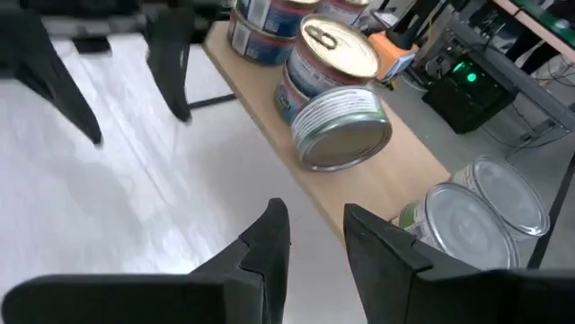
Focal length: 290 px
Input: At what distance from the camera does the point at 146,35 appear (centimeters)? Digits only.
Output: 20.8
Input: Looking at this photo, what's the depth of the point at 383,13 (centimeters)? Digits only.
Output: 317.2
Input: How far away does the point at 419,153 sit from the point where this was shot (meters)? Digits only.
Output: 0.361
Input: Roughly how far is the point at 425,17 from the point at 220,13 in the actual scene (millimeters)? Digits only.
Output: 3022
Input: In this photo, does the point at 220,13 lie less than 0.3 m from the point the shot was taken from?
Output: Yep.
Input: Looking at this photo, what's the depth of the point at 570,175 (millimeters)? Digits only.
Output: 3091
